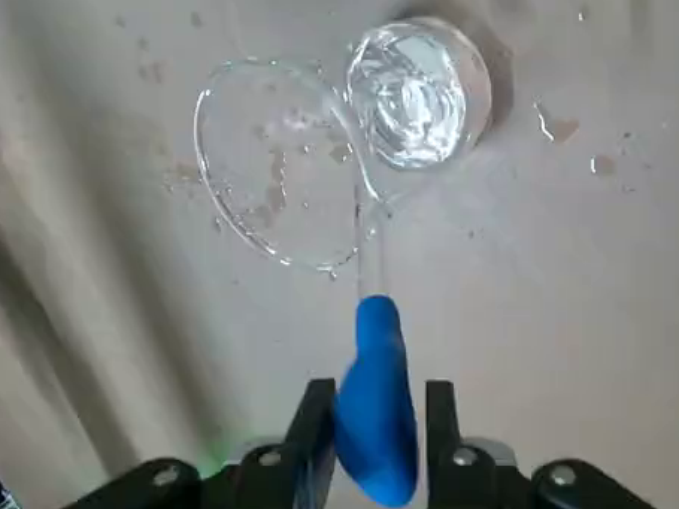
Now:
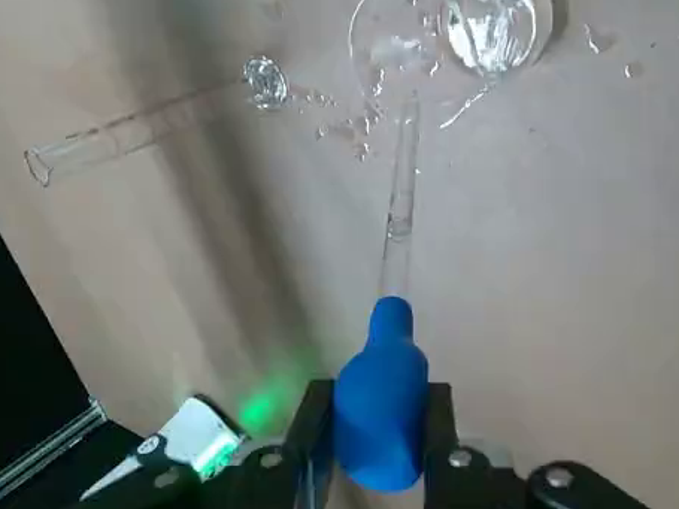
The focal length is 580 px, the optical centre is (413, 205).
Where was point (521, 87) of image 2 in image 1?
[458, 180]
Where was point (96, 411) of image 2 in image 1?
[11, 504]
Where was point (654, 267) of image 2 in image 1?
[638, 411]
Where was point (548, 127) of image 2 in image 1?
[493, 231]
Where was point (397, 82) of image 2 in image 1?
[302, 170]
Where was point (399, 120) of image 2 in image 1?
[309, 215]
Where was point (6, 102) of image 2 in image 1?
out of view
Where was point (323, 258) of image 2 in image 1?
[235, 366]
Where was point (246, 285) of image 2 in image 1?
[154, 388]
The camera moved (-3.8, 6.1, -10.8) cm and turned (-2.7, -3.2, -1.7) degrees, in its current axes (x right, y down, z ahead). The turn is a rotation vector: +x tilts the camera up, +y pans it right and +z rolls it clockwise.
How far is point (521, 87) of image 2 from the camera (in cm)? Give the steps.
Same point in image 1: (458, 180)
Lens distortion: small
With the camera's turn undone = (458, 180) rotated by (2.7, 3.2, 1.7) degrees = (492, 154)
Shift in y = 154 − 87 = 67 px
Pixels from centre = 154 − 205 = -51 px
Depth = (focal length × move down − pixels from centre × move ahead) / shift = (580 × 6.1 − (-51) × (-10.8)) / 67 = (3538 − 550.8) / 67 = 2987.2 / 67 = 44.6 cm
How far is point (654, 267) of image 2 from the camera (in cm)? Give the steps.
Same point in image 1: (638, 411)
Lens distortion: small
With the camera's turn undone = (638, 411) rotated by (2.7, 3.2, 1.7) degrees = (666, 392)
Shift in y = 392 − 267 = 125 px
Pixels from centre = 392 − 205 = 187 px
Depth = (focal length × move down − pixels from centre × move ahead) / shift = (580 × 6.1 − 187 × (-10.8)) / 125 = (3538 − (-2019.6)) / 125 = 5557.6 / 125 = 44.5 cm
